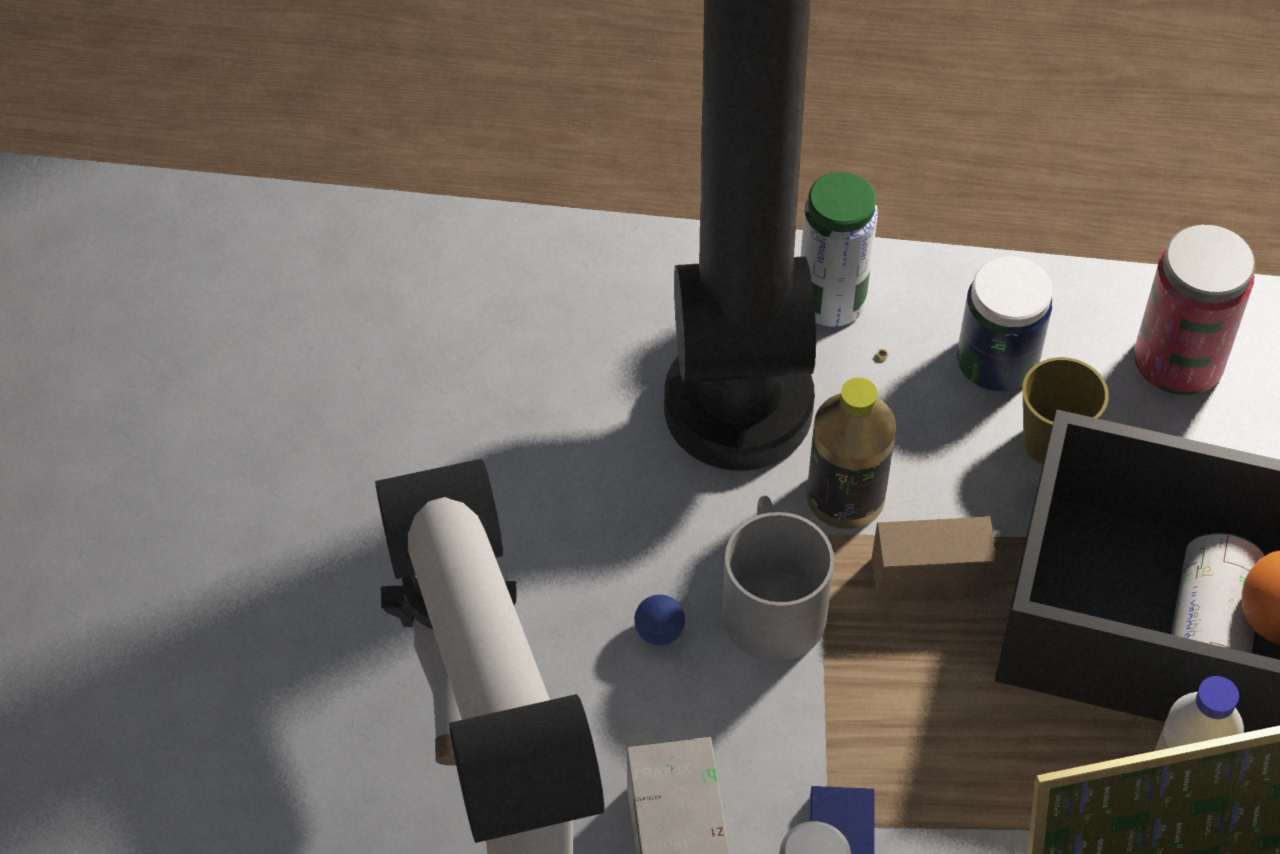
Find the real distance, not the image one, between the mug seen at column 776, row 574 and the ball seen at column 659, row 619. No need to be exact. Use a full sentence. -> The estimated distance from the ball seen at column 659, row 619 to the mug seen at column 776, row 574 is 12 cm.
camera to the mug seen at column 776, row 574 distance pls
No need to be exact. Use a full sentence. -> In this image, the depth of the mug seen at column 776, row 574 is roughly 211 cm.
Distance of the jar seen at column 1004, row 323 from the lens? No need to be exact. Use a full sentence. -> The image puts the jar seen at column 1004, row 323 at a depth of 214 cm.
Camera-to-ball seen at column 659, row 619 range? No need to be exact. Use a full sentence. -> Measured from the camera, the ball seen at column 659, row 619 is 204 cm away.
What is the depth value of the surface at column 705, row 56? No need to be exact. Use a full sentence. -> As far as I can tell, the surface at column 705, row 56 is 184 cm from the camera.
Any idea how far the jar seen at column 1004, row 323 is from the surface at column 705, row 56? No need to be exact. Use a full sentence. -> As the crow flies, the jar seen at column 1004, row 323 to the surface at column 705, row 56 is 44 cm.
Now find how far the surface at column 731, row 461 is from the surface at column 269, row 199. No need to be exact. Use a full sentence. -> The segment joining the surface at column 269, row 199 and the surface at column 731, row 461 has a length of 53 cm.
